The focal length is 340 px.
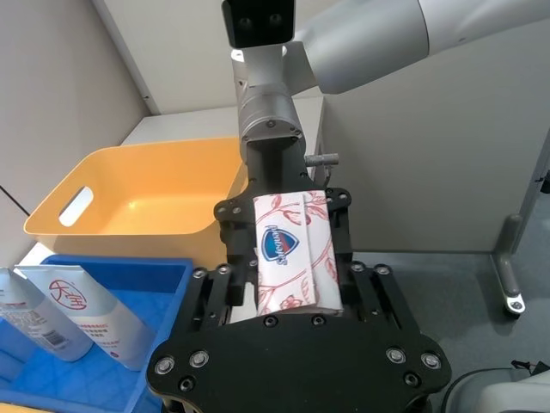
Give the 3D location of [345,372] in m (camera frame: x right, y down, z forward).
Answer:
(0.022, 0.050, 0.102)

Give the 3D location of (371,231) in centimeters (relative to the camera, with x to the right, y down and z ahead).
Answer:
(30.9, 7.9, 107.5)

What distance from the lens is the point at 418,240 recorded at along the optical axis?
3.501 feet

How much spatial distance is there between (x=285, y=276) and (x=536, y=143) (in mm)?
905

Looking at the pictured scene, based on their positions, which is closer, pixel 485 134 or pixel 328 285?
pixel 328 285

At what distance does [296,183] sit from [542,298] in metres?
1.185

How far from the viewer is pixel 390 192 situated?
0.957 metres

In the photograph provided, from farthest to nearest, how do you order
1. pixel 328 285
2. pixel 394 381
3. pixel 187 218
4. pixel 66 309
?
1. pixel 187 218
2. pixel 66 309
3. pixel 328 285
4. pixel 394 381

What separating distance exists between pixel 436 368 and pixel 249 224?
0.374ft

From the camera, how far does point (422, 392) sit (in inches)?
3.82

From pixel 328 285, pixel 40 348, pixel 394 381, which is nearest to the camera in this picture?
pixel 394 381

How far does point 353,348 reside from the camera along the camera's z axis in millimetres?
110

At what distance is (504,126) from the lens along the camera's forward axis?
0.773 m

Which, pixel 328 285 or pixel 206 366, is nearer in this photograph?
pixel 206 366

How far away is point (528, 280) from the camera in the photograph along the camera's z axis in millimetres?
1084

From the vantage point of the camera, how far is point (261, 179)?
0.224 metres

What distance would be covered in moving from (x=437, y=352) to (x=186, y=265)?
0.369 m

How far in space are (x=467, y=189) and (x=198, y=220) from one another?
73.7cm

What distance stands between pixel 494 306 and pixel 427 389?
1160 mm

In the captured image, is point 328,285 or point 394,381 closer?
point 394,381

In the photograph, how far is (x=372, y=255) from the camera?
47.56 inches

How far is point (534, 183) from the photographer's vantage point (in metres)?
0.861

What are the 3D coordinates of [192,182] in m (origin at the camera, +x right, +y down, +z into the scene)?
(-0.142, -0.042, 0.582)
